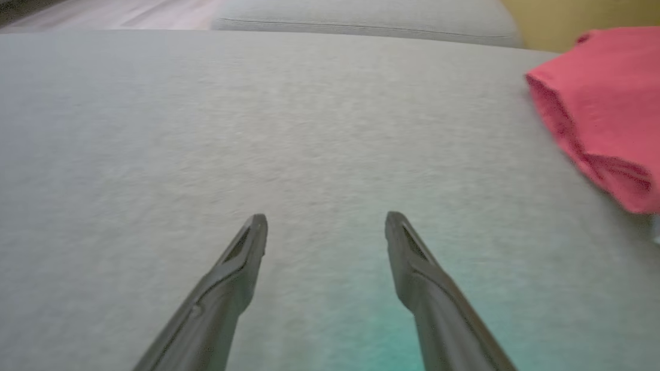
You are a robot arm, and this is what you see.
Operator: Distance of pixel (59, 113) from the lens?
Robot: About 0.19 m.
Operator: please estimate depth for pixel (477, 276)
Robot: Around 0.12 m.
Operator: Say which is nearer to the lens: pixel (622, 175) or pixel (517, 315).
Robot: That's pixel (517, 315).
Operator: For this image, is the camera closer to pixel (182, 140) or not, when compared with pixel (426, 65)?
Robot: Yes.
